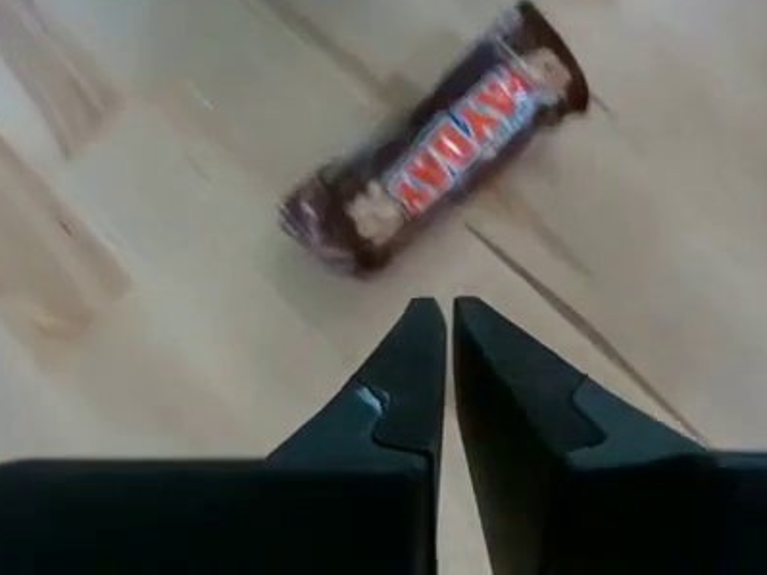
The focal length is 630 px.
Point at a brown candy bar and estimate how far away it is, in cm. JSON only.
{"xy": [435, 133], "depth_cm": 18.0}
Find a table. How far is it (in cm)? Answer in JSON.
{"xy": [18, 172], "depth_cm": 21.9}
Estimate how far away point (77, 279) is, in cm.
21.0
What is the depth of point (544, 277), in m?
0.189
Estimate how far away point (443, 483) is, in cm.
18.6
